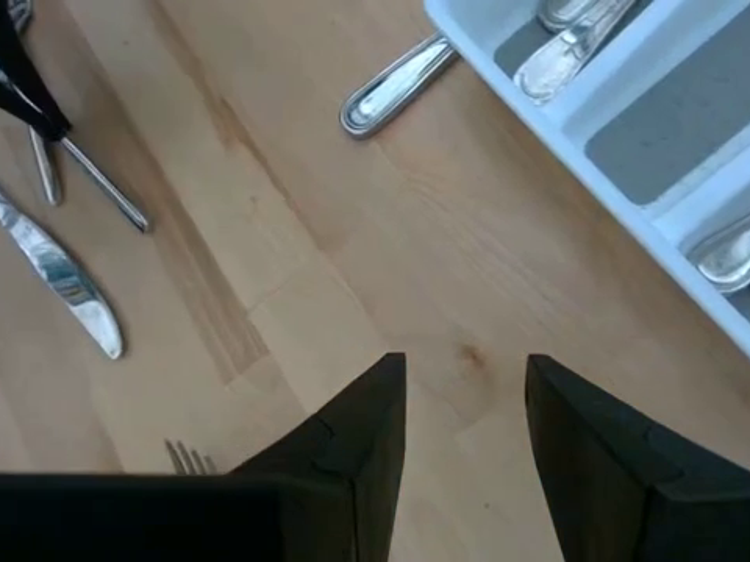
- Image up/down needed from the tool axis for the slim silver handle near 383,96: up
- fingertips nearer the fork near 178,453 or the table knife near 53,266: the fork
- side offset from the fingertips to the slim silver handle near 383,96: left by 1.0 inches
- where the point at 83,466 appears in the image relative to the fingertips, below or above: below
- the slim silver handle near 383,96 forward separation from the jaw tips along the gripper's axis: 5.6 inches
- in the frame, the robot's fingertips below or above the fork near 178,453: above
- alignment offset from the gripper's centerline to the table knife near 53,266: left by 7.9 inches, down by 1.1 inches
